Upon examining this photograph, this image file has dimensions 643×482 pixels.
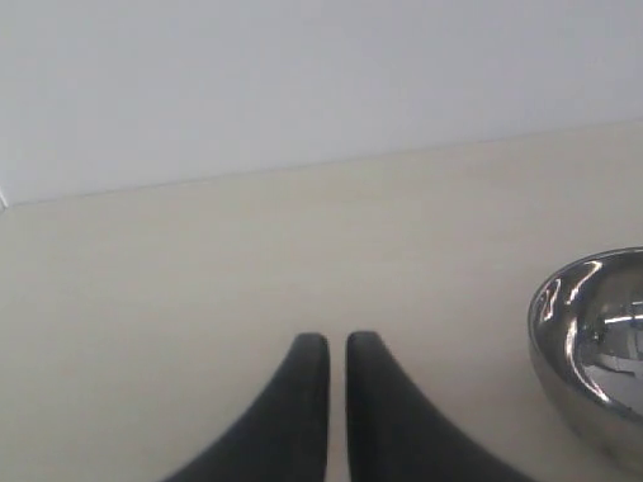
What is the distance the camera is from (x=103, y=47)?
0.64 meters

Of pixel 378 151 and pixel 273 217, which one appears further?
pixel 378 151

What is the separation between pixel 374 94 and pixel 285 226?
0.18 meters

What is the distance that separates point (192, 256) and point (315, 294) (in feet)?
0.48

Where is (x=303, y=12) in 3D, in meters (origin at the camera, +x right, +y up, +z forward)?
(-0.017, 0.227, 0.618)

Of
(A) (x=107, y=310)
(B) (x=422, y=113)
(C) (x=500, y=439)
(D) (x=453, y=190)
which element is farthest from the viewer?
(B) (x=422, y=113)

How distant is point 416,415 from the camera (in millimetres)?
84

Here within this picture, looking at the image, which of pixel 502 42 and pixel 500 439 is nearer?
pixel 500 439

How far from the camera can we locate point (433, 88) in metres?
0.66

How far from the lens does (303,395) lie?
9.0 centimetres

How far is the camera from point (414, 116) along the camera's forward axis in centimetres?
67.7

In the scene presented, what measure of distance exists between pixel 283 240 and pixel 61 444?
0.25 m

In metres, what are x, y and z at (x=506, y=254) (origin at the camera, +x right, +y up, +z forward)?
(0.146, -0.010, 0.489)

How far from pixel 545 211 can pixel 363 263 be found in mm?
168

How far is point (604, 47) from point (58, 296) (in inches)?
22.68

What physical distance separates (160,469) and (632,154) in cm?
50.7

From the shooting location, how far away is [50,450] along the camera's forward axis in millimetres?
396

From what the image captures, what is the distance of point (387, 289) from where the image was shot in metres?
0.47

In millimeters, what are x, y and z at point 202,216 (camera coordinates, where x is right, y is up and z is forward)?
(-122, 25, 643)

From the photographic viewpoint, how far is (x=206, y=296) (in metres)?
0.51

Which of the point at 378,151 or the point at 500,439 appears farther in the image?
the point at 378,151

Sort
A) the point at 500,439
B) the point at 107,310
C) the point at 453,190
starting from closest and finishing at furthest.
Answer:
the point at 500,439 → the point at 107,310 → the point at 453,190

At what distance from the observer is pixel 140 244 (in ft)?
2.02
